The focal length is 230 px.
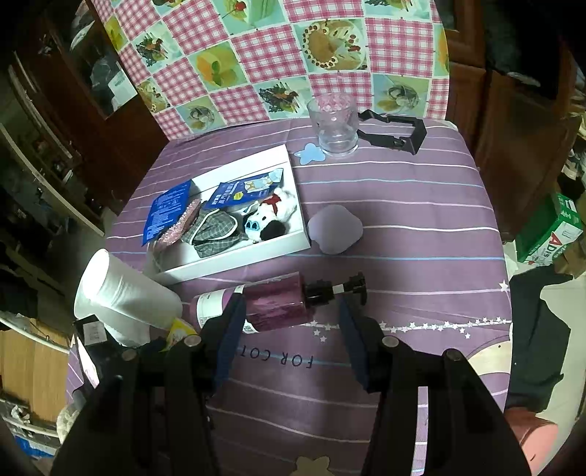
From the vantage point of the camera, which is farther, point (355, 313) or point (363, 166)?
point (363, 166)

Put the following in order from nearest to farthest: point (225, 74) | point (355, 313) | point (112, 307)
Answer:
point (355, 313) < point (112, 307) < point (225, 74)

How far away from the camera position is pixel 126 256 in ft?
1.332

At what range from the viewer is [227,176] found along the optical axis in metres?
0.400

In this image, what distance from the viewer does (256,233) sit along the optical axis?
287mm

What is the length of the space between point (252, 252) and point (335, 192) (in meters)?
0.153

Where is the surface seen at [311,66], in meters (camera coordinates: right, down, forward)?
(0.041, -0.337, 0.337)

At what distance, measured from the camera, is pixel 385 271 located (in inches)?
9.74

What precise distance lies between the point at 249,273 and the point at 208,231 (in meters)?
0.080

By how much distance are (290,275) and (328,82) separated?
1.288ft

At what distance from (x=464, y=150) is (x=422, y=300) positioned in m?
0.308

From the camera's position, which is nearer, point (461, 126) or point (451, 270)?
point (451, 270)

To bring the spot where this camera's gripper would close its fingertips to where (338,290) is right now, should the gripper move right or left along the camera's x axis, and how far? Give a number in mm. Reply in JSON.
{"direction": "right", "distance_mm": 48}

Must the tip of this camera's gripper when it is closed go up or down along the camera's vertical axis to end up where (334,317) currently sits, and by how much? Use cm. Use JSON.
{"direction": "down", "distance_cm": 4.8}

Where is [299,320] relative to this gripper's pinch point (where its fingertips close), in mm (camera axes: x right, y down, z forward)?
(8, 43, 87)

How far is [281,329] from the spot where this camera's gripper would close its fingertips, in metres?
0.134

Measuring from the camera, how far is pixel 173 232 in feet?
1.012

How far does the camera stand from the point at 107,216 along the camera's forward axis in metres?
1.748

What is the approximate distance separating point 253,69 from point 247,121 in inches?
6.58

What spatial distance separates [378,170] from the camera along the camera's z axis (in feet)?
1.082

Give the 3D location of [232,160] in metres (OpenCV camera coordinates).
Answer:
(-0.127, -0.175, 0.456)

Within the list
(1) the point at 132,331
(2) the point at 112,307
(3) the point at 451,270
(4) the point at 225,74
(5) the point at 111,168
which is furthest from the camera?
(5) the point at 111,168

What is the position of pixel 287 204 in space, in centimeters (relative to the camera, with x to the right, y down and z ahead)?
(-0.3, -4.8, 29.5)

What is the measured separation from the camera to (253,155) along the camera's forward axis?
1.240 ft

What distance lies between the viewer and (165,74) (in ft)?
1.221

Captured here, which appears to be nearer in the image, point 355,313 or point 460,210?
point 355,313

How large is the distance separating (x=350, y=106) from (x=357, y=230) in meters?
0.192
